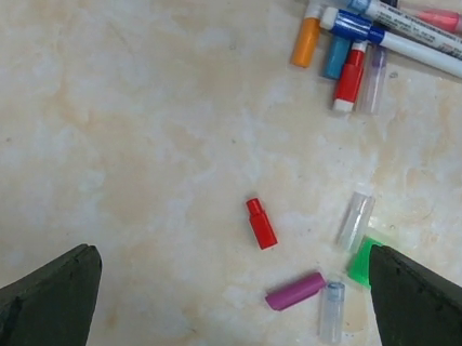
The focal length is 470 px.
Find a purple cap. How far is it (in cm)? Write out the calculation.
Location: (303, 288)
Edges: (270, 305), (323, 278)
Size in the image = √((323 - 270)² + (305 - 278)²) = 59 px
Real size ≈ 4.1 cm
Distance = focal length · real size / size in the image = 470 · 4.1 / 59 = 32.7 cm
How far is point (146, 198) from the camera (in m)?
0.329
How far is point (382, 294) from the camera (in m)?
0.135
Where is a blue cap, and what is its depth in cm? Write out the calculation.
Location: (341, 44)
Edges: (330, 78), (342, 38)
Size in the image = √((342 - 330)² + (78 - 38)²) = 42 px
Real size ≈ 2.6 cm
Distance = focal length · real size / size in the image = 470 · 2.6 / 42 = 29.1 cm
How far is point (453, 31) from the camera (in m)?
0.304
